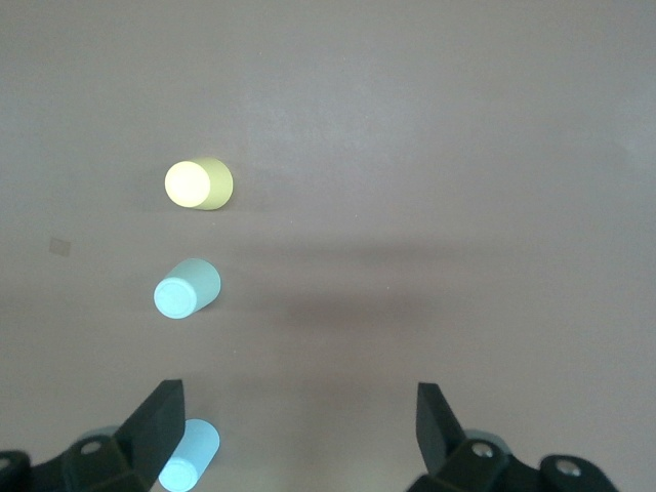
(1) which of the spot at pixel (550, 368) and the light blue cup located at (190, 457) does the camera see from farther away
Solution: Between the spot at pixel (550, 368) and the light blue cup located at (190, 457), the object deeper in the scene is the spot at pixel (550, 368).
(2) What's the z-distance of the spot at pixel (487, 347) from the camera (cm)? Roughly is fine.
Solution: The distance between the lens and the spot at pixel (487, 347) is 61 centimeters.
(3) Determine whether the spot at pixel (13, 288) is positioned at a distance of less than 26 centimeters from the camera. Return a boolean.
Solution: false
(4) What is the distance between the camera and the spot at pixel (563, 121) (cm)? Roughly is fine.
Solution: The scene depth at the spot at pixel (563, 121) is 55 centimeters.
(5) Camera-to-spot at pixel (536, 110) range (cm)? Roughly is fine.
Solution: Relative to the camera, the spot at pixel (536, 110) sits at a depth of 55 centimeters.
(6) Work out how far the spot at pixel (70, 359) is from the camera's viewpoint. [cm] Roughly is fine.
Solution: The depth of the spot at pixel (70, 359) is 62 centimeters.
